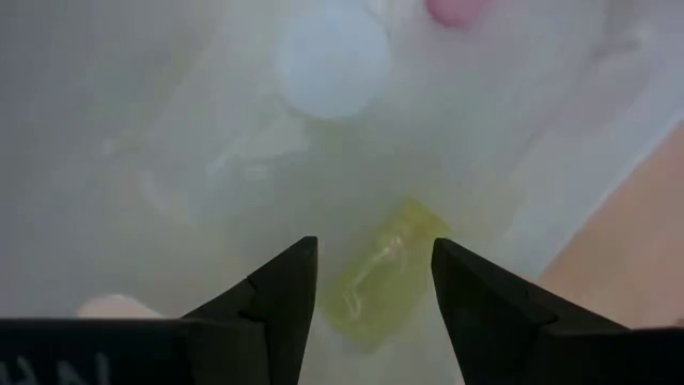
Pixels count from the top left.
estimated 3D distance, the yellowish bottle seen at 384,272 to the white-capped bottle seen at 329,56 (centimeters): 9.2
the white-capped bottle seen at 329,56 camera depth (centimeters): 13.2
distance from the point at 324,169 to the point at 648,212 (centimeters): 14.5
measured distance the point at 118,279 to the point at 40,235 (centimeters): 3.5
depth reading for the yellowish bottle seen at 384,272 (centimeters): 15.1
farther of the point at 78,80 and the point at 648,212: point at 648,212
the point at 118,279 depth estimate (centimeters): 14.5
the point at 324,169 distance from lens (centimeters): 14.1
